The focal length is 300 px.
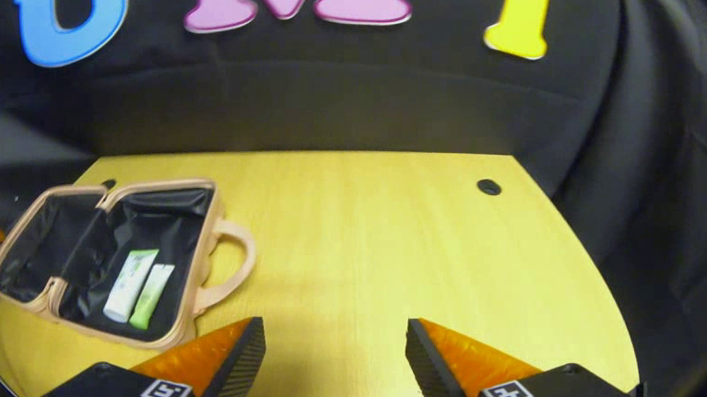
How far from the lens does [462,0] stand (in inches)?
14.74

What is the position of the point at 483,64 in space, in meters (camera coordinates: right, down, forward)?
(0.254, -0.289, 0.478)

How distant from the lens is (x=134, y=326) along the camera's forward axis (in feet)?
0.885

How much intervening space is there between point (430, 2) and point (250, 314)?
1.945 ft

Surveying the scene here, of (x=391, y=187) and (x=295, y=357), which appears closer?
(x=295, y=357)

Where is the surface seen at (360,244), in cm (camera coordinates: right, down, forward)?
(1.2, 7.9, 44.4)

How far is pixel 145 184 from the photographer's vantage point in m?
0.411

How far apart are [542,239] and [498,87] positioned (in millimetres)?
349

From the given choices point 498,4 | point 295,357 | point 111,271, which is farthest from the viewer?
point 498,4

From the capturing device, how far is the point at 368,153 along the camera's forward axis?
652 millimetres

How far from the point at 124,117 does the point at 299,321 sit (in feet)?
1.843

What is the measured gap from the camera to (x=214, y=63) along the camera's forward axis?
1.347 ft

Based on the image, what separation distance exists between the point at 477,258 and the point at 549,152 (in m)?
0.489

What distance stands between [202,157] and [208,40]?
1.069 ft

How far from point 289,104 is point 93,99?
0.425 meters

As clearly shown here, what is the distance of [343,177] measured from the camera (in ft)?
1.900

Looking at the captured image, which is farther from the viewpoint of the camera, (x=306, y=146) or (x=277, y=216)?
(x=306, y=146)

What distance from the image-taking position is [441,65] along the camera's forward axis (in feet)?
1.568

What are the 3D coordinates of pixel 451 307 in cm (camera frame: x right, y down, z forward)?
(13.2, 16.3, 35.7)

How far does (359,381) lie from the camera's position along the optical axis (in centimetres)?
27.2

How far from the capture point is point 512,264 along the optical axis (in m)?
0.415

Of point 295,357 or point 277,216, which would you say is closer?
point 295,357

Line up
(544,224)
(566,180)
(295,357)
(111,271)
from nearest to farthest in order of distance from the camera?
(295,357) < (111,271) < (544,224) < (566,180)
